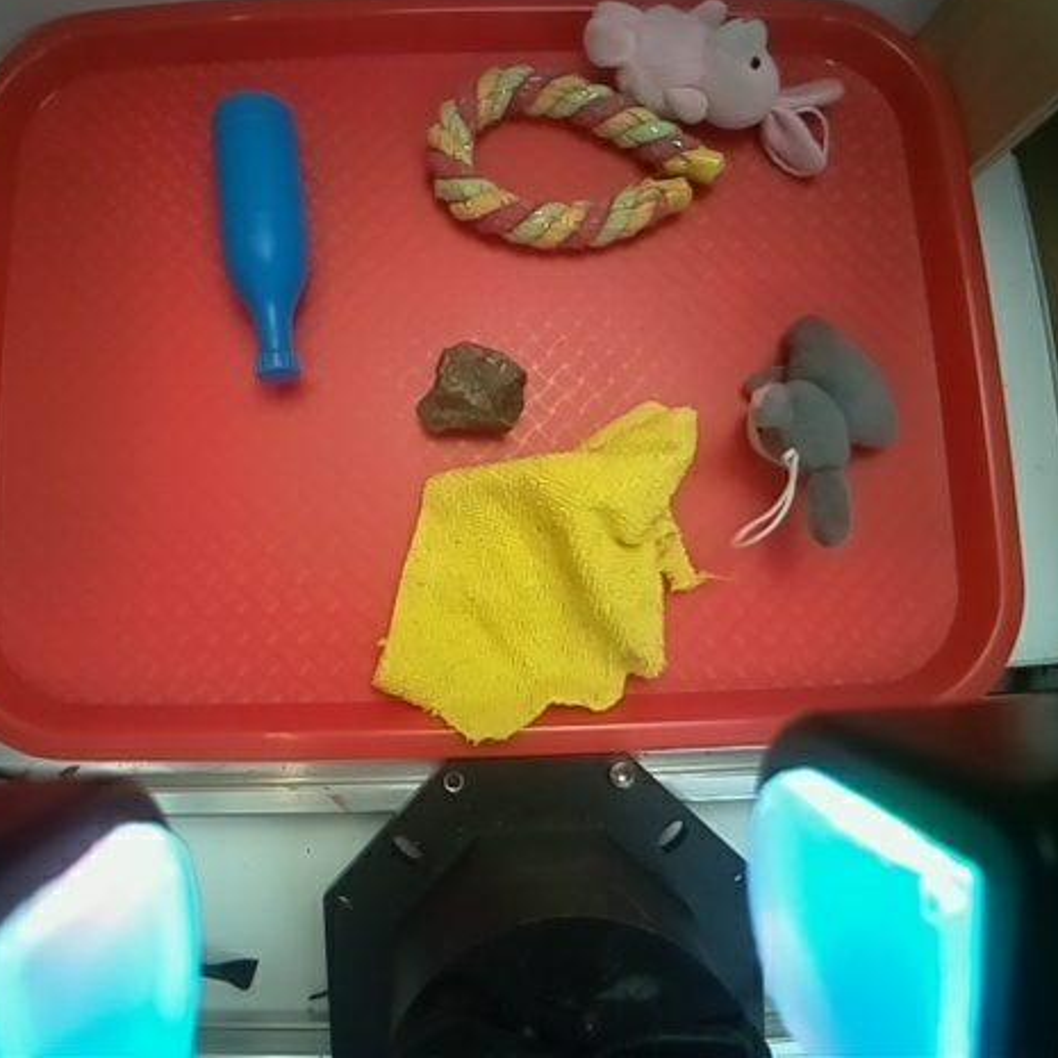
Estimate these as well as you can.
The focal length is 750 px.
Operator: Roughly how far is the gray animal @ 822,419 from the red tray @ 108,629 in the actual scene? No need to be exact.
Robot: 11 inches
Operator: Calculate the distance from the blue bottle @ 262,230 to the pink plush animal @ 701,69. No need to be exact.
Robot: 7 inches
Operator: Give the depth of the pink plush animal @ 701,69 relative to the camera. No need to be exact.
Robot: 12 inches
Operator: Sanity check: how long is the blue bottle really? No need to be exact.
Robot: 4 inches
